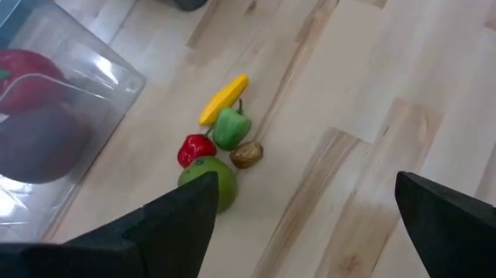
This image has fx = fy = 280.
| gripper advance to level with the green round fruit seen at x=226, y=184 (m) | 0.104 |
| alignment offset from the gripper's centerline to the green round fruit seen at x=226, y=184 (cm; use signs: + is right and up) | [-5.6, -6.1] |
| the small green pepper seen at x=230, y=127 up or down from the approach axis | down |
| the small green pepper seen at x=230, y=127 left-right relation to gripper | left |
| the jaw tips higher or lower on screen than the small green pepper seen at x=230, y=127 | lower |
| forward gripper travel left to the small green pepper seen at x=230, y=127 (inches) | 5.4 |
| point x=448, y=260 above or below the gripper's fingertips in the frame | below |
